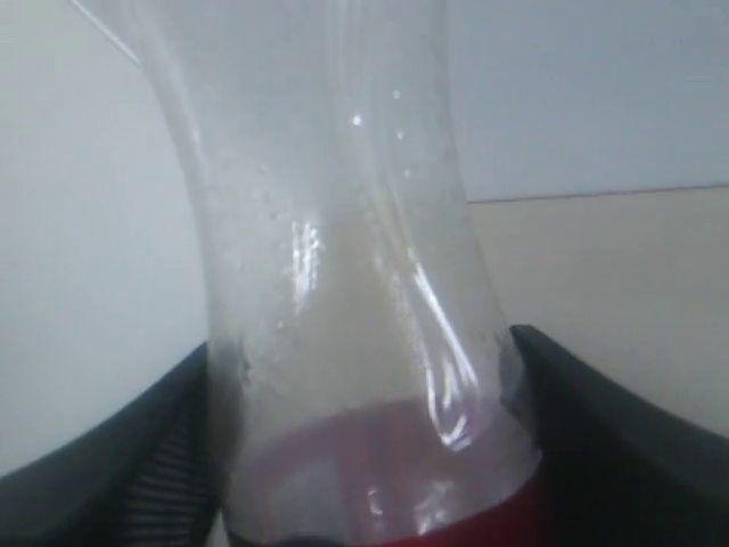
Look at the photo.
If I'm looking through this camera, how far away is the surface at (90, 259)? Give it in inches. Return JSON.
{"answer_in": 26.7}
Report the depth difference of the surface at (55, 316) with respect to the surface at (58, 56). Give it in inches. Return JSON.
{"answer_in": 7.9}
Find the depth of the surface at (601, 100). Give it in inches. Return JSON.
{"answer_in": 16.7}
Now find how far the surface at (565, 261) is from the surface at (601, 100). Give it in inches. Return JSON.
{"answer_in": 6.4}
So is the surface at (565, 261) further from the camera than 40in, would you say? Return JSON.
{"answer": false}
